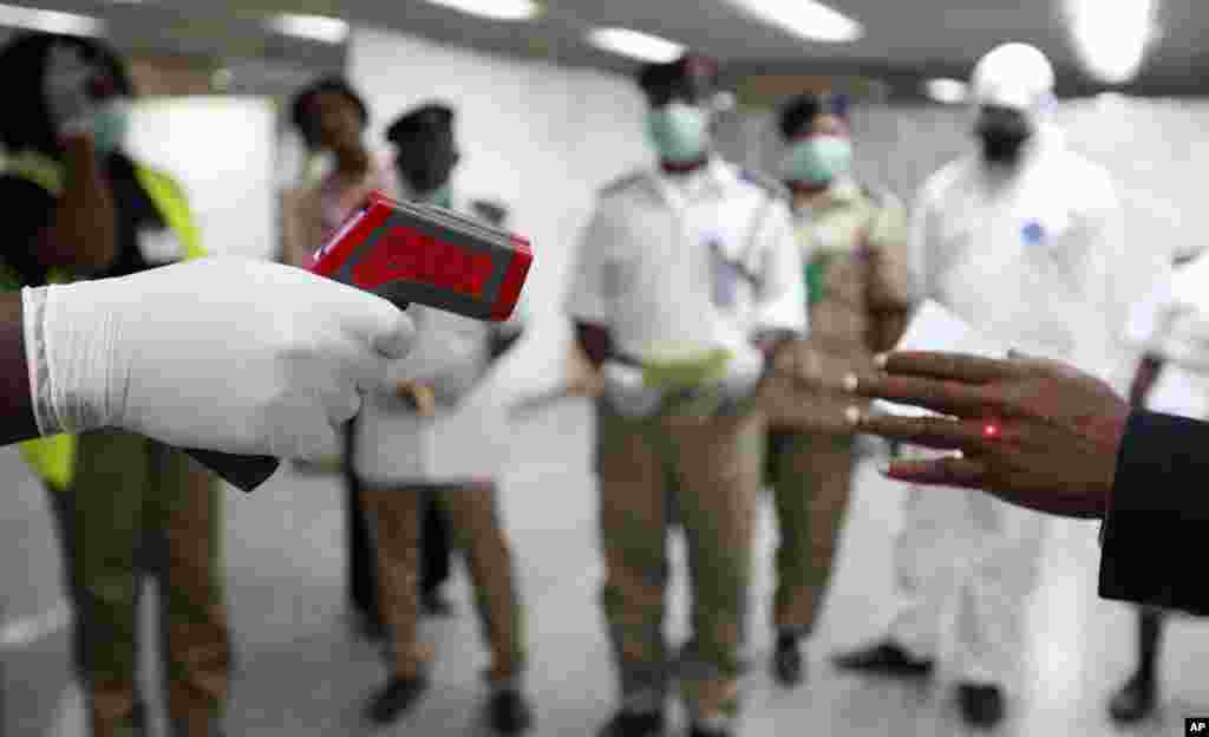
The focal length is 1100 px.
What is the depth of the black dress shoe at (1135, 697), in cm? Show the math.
Opposite edges: (1110, 700), (1157, 700)
Actual size across the view ≈ 9.8 cm
Size in pixels = 1157 - 1110 = 47 px
Distance = focal length * actual size / size in pixels = 1100 * 9.8 / 47 = 229.4 cm
